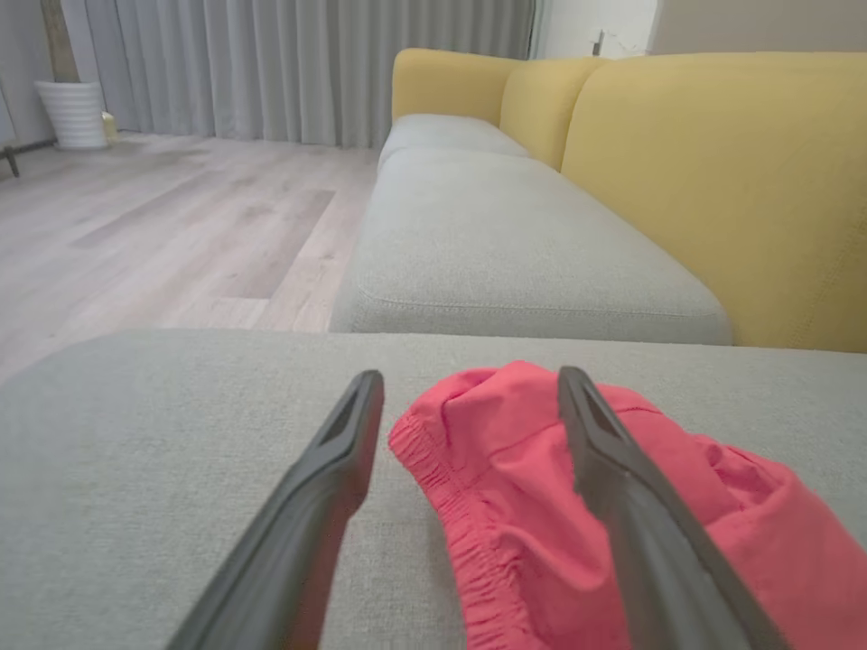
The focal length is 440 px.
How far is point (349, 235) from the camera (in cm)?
173.6
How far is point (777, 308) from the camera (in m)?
0.620
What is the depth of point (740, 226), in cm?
68.2
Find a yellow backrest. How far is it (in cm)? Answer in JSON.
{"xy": [830, 174], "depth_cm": 54.1}
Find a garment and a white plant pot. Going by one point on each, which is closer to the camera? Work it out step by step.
Garment: pixel (477, 434), depth ≈ 18.8 cm
White plant pot: pixel (71, 100), depth ≈ 242.1 cm
Compare the depths: 18.8 < 242.1
Answer: garment
